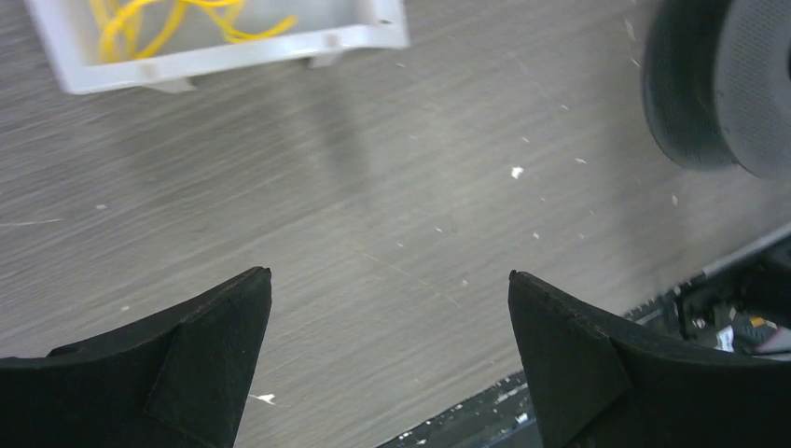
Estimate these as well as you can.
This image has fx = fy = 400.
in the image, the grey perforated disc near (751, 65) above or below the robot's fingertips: Above
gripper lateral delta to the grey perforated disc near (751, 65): Right 0.269 m
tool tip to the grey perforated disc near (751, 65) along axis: 0.201 m
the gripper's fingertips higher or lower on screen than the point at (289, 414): Higher
